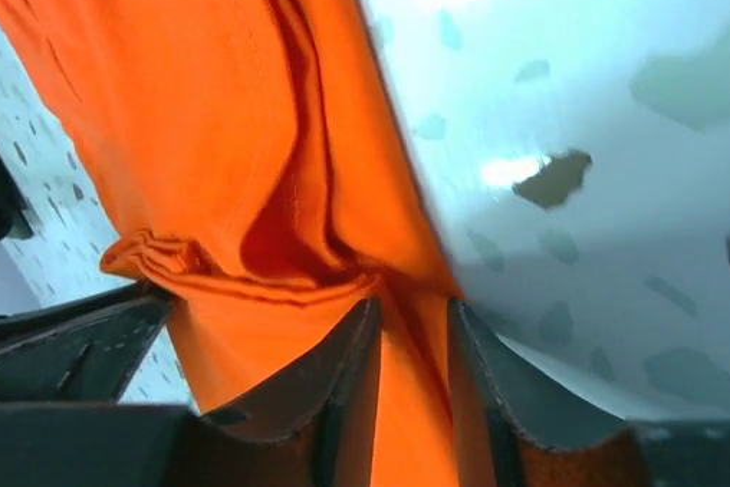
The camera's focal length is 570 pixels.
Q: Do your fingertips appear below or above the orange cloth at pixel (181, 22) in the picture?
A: Below.
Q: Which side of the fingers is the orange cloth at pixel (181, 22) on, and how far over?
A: 6.6 centimeters left.
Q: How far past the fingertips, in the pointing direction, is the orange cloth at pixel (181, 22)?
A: 6.9 centimeters.
